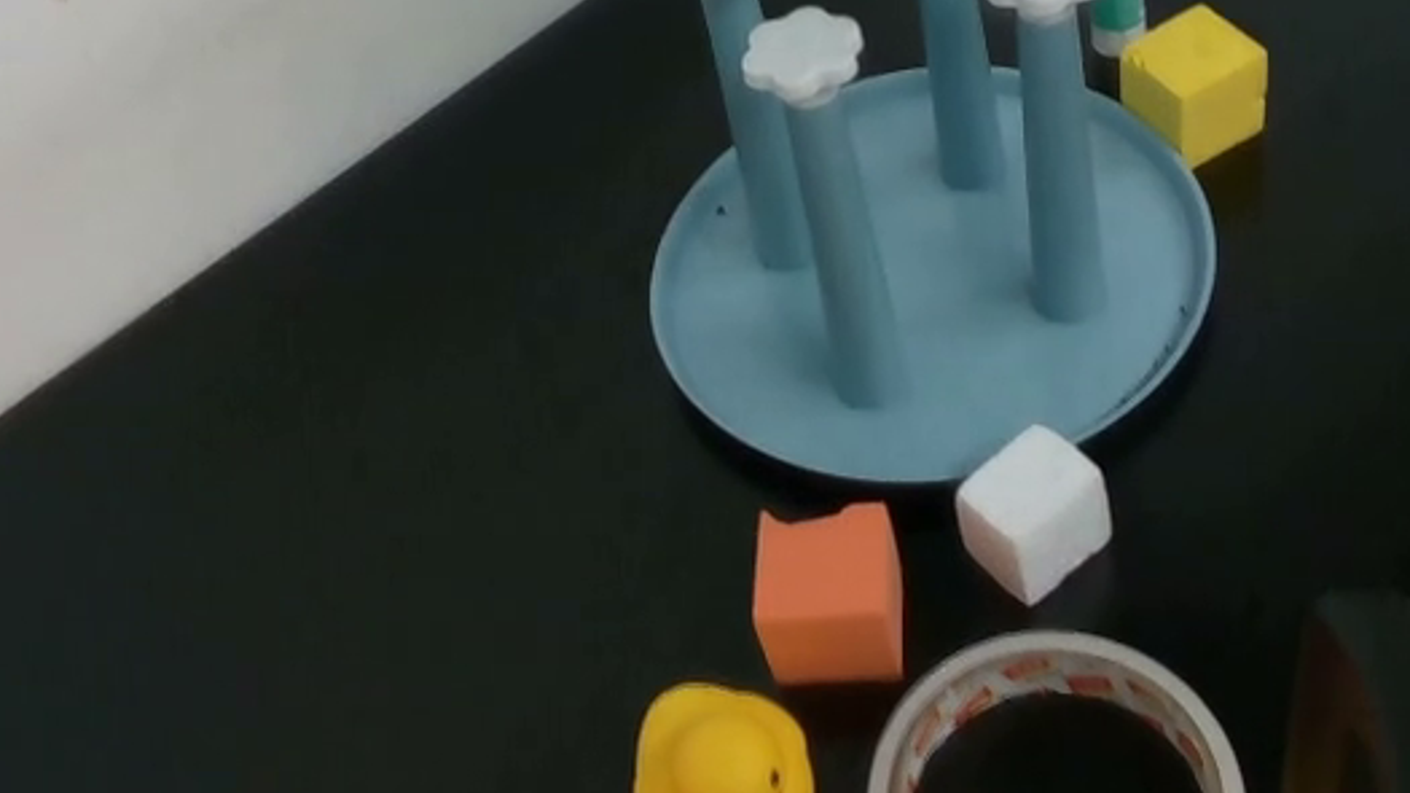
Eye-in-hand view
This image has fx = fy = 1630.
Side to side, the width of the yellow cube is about 5.3 centimetres.
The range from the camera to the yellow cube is 57.1 centimetres.
